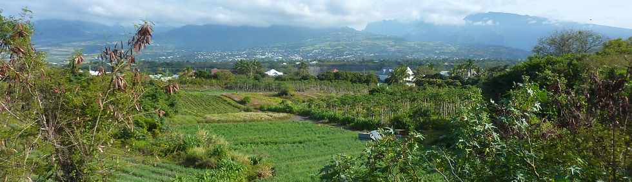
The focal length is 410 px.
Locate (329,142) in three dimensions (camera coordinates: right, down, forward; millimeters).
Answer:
(669, 2596, 20781)

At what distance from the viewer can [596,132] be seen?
3.06 m

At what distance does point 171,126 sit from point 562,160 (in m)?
23.4

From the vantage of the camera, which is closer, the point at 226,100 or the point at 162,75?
the point at 162,75

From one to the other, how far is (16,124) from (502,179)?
16.7 feet

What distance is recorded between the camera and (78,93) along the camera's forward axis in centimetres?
437

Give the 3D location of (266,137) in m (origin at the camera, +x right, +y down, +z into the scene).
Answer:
(-2.81, 2.63, 23.41)

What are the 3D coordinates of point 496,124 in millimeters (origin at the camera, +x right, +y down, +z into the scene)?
(1616, 298, 3680)

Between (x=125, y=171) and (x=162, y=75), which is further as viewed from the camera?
(x=125, y=171)

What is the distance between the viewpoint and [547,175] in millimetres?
3035

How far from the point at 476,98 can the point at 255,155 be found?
13.4 metres

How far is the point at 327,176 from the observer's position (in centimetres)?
371

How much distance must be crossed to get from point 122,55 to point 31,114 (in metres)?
1.16

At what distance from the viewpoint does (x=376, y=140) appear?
12.4 ft

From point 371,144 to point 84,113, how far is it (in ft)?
10.0

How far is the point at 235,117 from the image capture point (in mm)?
34719

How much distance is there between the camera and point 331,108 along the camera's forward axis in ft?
130

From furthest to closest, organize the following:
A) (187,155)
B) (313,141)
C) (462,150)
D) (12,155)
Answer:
(313,141) → (187,155) → (12,155) → (462,150)

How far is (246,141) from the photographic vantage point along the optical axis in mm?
21562

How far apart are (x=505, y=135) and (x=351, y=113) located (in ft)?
107

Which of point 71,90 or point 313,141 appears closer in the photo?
point 71,90

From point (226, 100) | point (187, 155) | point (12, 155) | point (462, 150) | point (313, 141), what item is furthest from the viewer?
point (226, 100)

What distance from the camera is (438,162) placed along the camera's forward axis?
3664 mm
